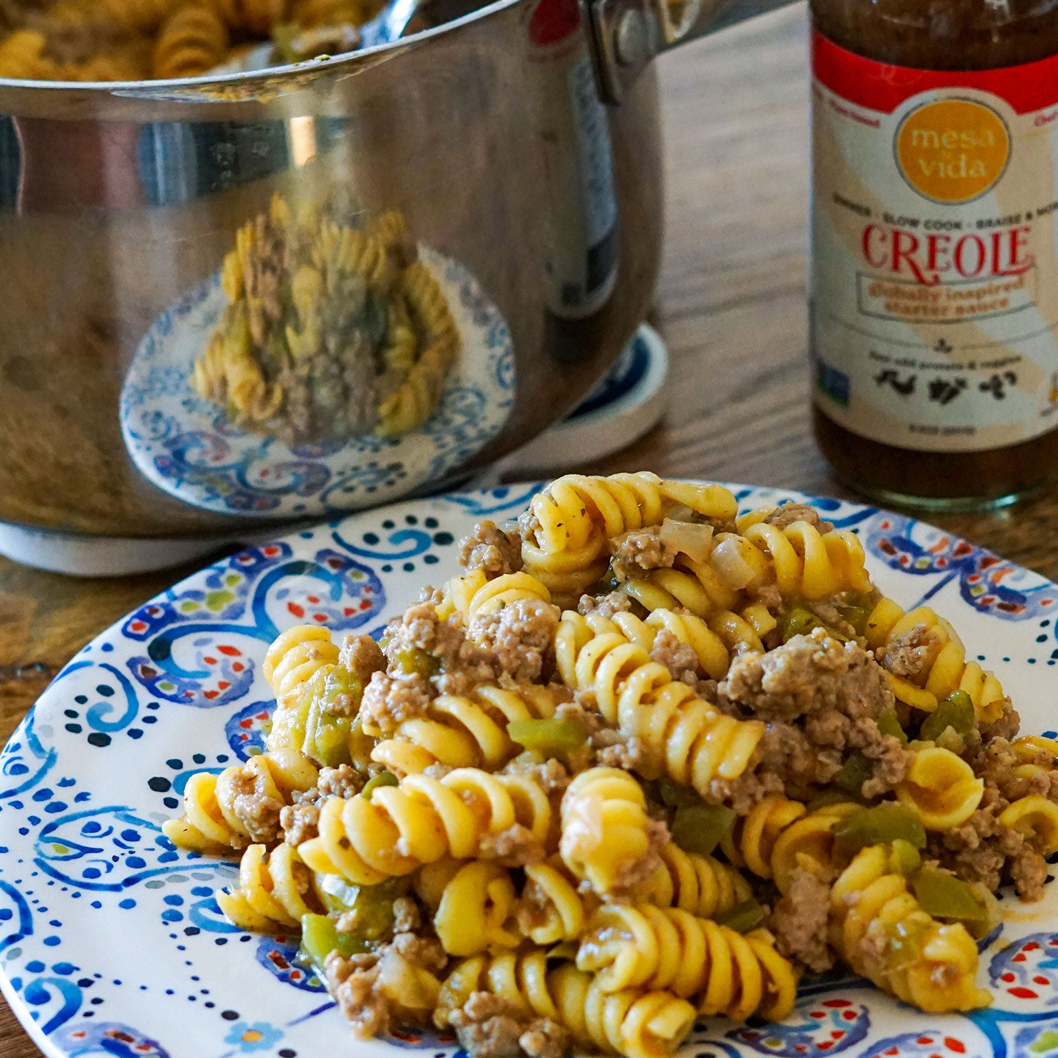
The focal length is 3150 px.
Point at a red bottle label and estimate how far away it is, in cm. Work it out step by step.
Position in the image: (951, 247)
Edges: (943, 452), (957, 73)
Span in pixels = √((957 − 943)² + (452 − 73)²) = 379 px
True span ≈ 8.4 cm
Distance from the camera = focal length × true span / span in pixels = 3150 × 8.4 / 379 = 69.8 cm
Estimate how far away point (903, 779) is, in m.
0.602
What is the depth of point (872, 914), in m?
0.579
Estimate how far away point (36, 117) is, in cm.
64.0
